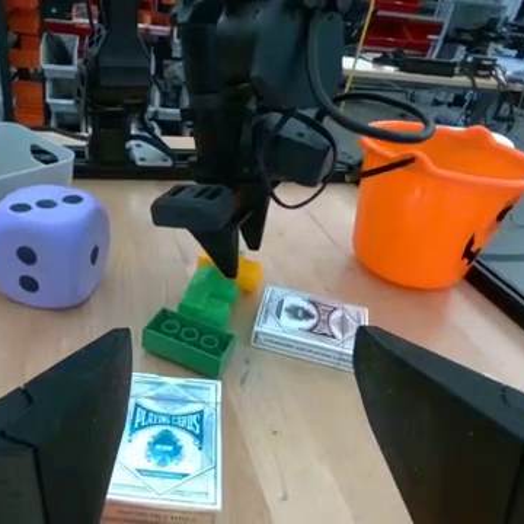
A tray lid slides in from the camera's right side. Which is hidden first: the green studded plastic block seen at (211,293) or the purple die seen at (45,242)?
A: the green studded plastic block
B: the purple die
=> A
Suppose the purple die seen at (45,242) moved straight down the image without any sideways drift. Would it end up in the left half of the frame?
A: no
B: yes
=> B
